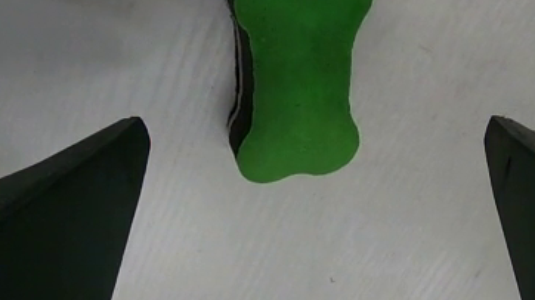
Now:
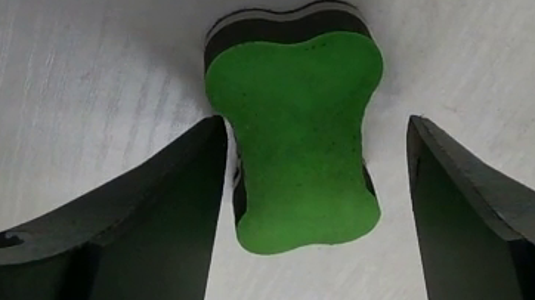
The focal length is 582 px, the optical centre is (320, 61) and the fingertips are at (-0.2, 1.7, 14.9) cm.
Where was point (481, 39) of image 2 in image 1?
out of view
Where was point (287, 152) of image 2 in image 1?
[291, 70]
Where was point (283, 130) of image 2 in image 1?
[290, 47]
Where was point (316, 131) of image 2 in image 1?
[316, 50]
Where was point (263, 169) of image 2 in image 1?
[271, 85]
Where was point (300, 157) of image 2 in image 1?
[301, 75]
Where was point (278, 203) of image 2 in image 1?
[278, 123]
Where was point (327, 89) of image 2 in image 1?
[329, 10]
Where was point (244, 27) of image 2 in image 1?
out of view
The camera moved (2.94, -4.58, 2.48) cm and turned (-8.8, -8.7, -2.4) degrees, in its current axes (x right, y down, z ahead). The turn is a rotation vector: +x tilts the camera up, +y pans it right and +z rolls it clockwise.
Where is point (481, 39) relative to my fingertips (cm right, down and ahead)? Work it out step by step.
Match in image 1: out of view, so can't triangulate
Depth by eye ≈ 15.3 cm
Right of the camera = (x - centre x) * depth / focal length = (481 - 320) * 15.3 / 582 = 4.2 cm
Down from the camera = (y - centre y) * depth / focal length = (39 - 61) * 15.3 / 582 = -0.6 cm
From the fingertips = (right, down, depth) - fingertips = (4.2, -0.6, 15.3) - (-0.2, 1.7, 14.9) = (4.4, -2.3, 0.4) cm
Would closing now pinch that exact spot? no
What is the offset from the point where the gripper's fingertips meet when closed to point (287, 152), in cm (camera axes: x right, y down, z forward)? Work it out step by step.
Match in image 1: (291, 70)
Lens distortion: small
With the camera's turn undone = (291, 70) rotated by (8.8, 8.7, 2.4) degrees = (381, -20)
Disparity in y = -20 - 152 = -172 px
Pixels from centre = -20 - 61 = -81 px
Depth = (focal length * move down - pixels from centre * move ahead) / disparity = (582 * (-4.58) - (-81) * 2.48) / (-172) = (-2665.56 - (-200.88)) / (-172) = -2464.68 / (-172) = 14.3 cm
Right of the camera = (x - centre x) * depth / focal length = (287 - 320) * 14.3 / 582 = -0.8 cm
Down from the camera = (y - centre y) * depth / focal length = (152 - 61) * 14.3 / 582 = 2.2 cm
From the fingertips = (right, down, depth) - fingertips = (-0.8, 2.2, 14.3) - (-0.2, 1.7, 14.9) = (-0.6, 0.5, -0.6) cm
Would closing now pinch that exact spot? yes
